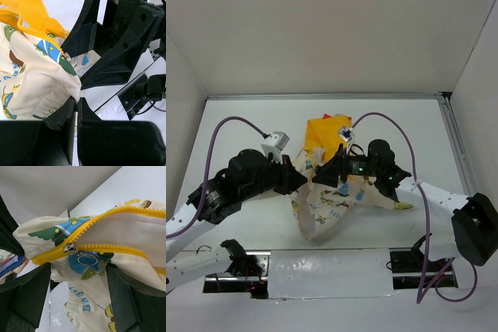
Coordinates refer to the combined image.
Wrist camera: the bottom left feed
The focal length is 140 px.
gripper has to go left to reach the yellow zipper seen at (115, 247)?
No
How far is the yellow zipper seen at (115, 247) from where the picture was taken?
Maybe 13.0 centimeters.
